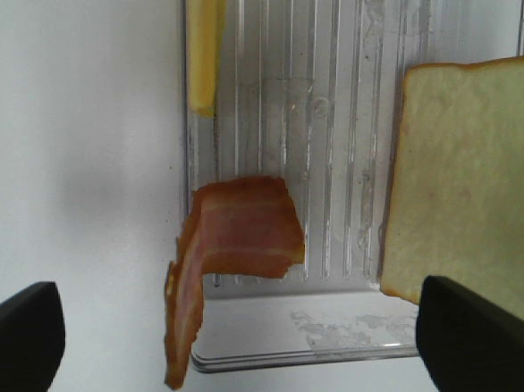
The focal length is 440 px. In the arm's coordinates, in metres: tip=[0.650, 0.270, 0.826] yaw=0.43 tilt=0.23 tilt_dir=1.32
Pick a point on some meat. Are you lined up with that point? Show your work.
Meat: at (240, 229)
Spot straight below the gripper: (211, 231)
Offset right in the picture ~ 0.015 m
Offset up in the picture ~ -0.001 m
Picture right, in the arm's axes = (cos(yaw), sin(yaw)) = (cos(0.43), sin(0.43)) = (0.909, 0.417)
Picture up, in the arm's axes = (-sin(yaw), cos(yaw)) = (-0.417, 0.909)
Move = offset right * picture right + offset up * picture up = 0.015 * (0.909, 0.417) + (-0.001) * (-0.417, 0.909) = (0.014, 0.005) m
New position = tip + move = (0.650, 0.270) + (0.014, 0.005) = (0.664, 0.275) m
Length of the move = sqrt(0.014**2 + 0.005**2) = 0.015 m
Lined up (within 0.02 m)? 0.015 < 0.02, so yes
